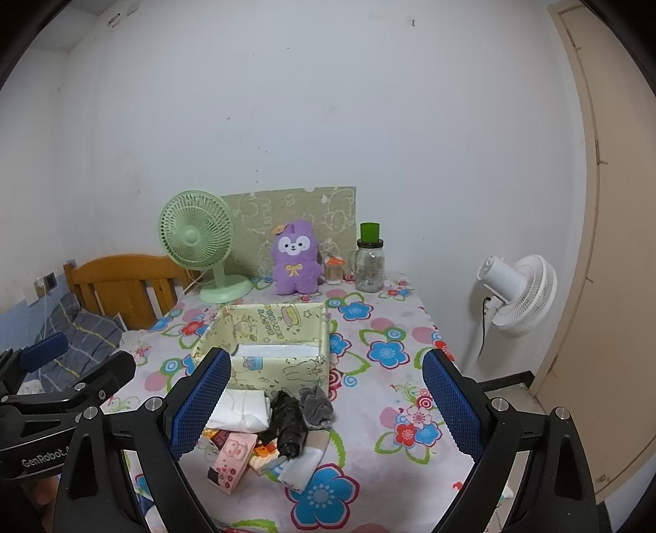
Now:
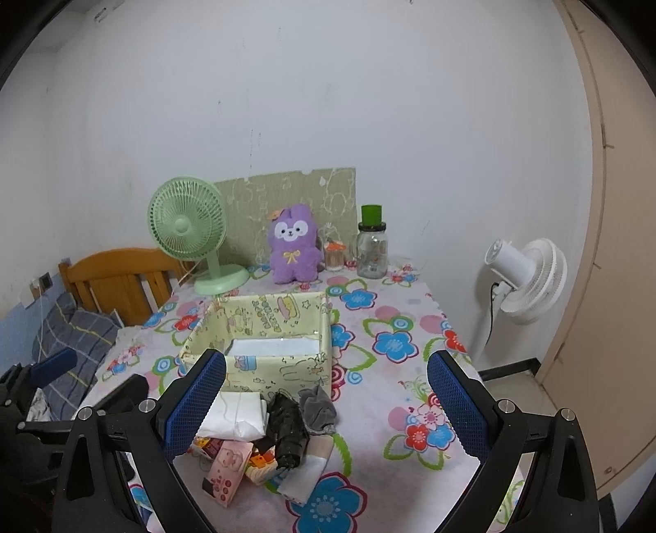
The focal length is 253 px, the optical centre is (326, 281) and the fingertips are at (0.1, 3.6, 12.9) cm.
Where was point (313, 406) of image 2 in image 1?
[312, 402]
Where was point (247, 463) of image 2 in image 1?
[251, 453]
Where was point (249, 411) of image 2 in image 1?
[255, 405]
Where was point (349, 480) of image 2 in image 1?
[343, 471]
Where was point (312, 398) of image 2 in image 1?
[312, 395]
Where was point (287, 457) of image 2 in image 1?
[288, 445]
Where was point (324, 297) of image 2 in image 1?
[323, 308]
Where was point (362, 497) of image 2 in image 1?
[355, 486]
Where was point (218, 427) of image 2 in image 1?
[225, 419]
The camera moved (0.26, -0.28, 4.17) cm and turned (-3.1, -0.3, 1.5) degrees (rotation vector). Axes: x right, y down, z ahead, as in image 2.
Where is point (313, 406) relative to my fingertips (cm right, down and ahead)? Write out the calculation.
Match in image 1: (312, 402)
Lens distortion: small
Corrected for the turn = (312, 402) rotated by (3.1, 0.3, -1.5) degrees = (317, 386)
Shift in y = 386 - 406 = -20 px
Pixels from centre = 386 - 281 = 105 px
Depth = (focal length * move down - pixels from centre * move ahead) / shift = (253 * (-0.28) - 105 * 4.17) / (-20) = (-70.84 - 437.85) / (-20) = -508.69 / (-20) = 25.4 cm
Right of the camera ~ -1.4 cm
Down from the camera ~ 13.8 cm
From the fingertips = (right, down, depth) - fingertips = (-1.4, 13.8, 25.4) - (0.1, 3.6, 12.9) = (-1.5, 10.2, 12.5) cm
Would the fingertips close on that exact spot? no
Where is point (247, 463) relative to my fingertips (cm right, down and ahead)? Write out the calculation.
Match in image 1: (251, 453)
Lens distortion: too large to triangulate
Depth by eye ~ 21.5 cm
Right of the camera ~ -8.7 cm
Down from the camera ~ 20.1 cm
From the fingertips = (right, down, depth) - fingertips = (-8.7, 20.1, 21.5) - (0.1, 3.6, 12.9) = (-8.8, 16.5, 8.6) cm
Would the fingertips close on that exact spot? no
